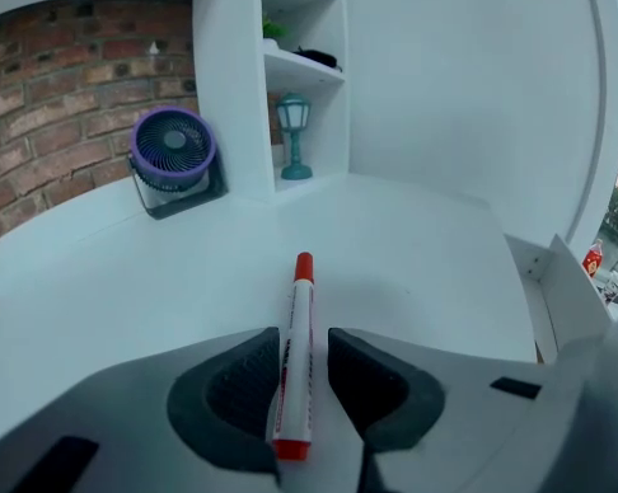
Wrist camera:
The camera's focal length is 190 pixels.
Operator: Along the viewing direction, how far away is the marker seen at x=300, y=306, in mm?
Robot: 124 millimetres
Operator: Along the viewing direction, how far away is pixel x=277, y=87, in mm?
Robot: 406 millimetres
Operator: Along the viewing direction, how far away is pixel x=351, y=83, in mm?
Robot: 499 millimetres
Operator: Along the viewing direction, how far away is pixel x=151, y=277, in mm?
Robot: 161 millimetres
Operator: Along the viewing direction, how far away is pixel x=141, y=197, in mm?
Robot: 263 millimetres
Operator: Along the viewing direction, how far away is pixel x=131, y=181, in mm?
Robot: 283 millimetres
